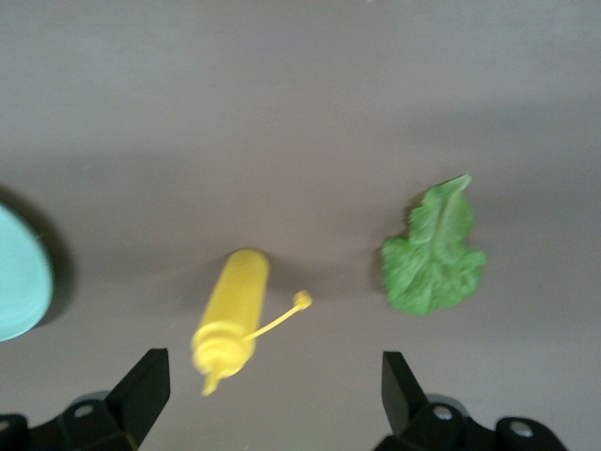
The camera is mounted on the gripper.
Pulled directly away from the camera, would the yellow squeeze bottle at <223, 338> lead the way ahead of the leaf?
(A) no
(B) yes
A
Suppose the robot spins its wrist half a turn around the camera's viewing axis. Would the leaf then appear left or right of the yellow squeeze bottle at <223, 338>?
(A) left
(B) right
A
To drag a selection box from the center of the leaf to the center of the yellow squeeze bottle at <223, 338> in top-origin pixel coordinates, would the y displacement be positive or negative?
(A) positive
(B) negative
A
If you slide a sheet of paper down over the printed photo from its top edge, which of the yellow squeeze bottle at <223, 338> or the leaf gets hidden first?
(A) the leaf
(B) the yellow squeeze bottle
A
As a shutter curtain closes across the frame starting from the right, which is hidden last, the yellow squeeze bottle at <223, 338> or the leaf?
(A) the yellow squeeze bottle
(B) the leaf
A
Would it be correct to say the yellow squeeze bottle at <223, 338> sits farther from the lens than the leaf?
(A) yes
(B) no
B
